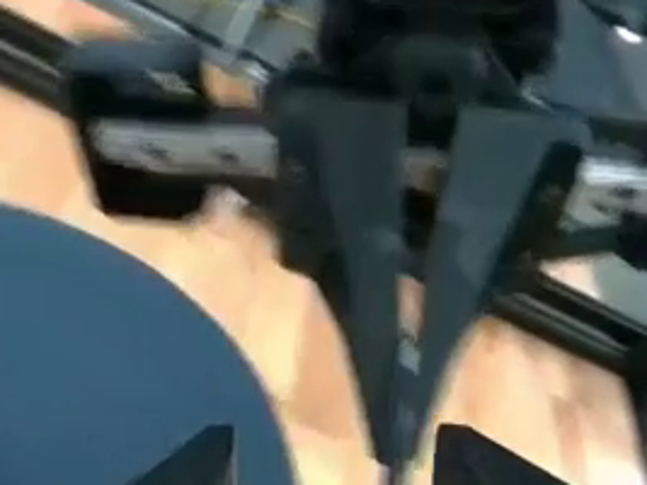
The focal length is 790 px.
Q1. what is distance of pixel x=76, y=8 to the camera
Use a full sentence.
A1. In this image, the depth of pixel x=76, y=8 is roughly 0.714 metres.

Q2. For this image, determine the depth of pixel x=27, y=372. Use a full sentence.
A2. Pixel x=27, y=372 sits 0.437 metres from the camera.

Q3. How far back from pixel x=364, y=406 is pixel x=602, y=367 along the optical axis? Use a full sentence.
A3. The additional distance from the camera to pixel x=602, y=367, beyond pixel x=364, y=406, is 0.603 metres.

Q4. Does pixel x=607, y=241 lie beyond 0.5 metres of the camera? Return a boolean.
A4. false

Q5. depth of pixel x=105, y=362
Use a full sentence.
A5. The scene depth at pixel x=105, y=362 is 0.469 metres.

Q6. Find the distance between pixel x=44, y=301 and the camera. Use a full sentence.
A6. The depth of pixel x=44, y=301 is 0.478 metres.

